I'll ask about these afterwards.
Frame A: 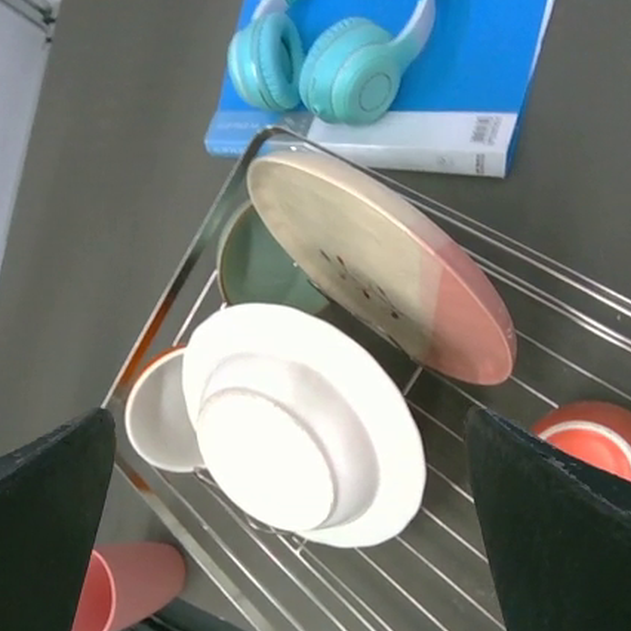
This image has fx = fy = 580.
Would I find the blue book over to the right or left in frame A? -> right
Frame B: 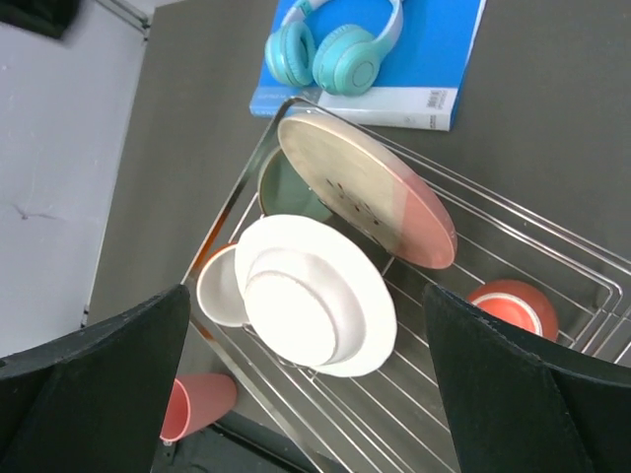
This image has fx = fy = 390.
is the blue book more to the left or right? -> right
